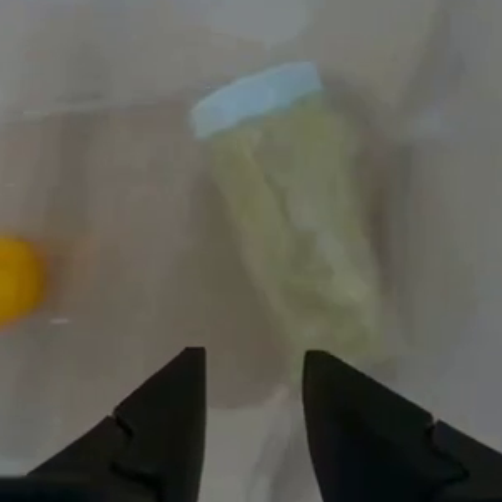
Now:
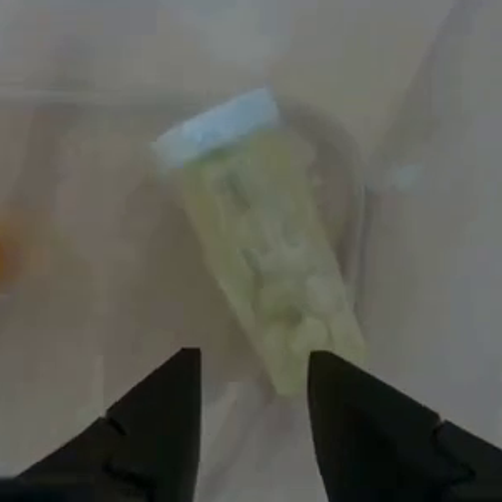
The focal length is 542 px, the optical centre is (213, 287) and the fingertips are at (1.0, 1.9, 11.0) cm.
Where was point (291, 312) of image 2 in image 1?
[330, 299]
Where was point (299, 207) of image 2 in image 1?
[331, 180]
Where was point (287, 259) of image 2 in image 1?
[321, 241]
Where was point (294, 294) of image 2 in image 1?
[332, 278]
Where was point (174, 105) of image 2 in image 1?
[196, 94]
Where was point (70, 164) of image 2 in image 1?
[104, 173]
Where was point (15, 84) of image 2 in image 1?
[42, 103]
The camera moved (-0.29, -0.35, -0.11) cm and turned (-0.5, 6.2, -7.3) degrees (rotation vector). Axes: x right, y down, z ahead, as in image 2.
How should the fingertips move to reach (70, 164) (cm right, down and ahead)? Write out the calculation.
Same point in image 1: (104, 173)
Lens distortion: small
Without the rotation = (104, 173) rotated by (0.5, -6.2, 7.3) degrees = (58, 148)
Disparity in y = 148 − 164 = -16 px
Pixels from centre = 148 − 287 = -139 px
Depth = (focal length × move down − pixels from centre × move ahead) ÷ disparity = (542 × (-0.35) − (-139) × (-0.11)) ÷ (-16) = (-189.7 − 15.29) ÷ (-16) = -204.99 ÷ (-16) = 12.8 cm
Right of the camera = (x − centre x) × depth ÷ focal length = (70 − 213) × 12.8 ÷ 542 = -3.4 cm
Down from the camera = (y − centre y) × depth ÷ focal length = (164 − 287) × 12.8 ÷ 542 = -2.9 cm
From the fingertips = (right, down, depth) − fingertips = (-3.4, -2.9, 12.8) − (1.0, 1.9, 11.0) = (-4.4, -4.8, 1.8) cm
Would the fingertips close on that exact spot? no
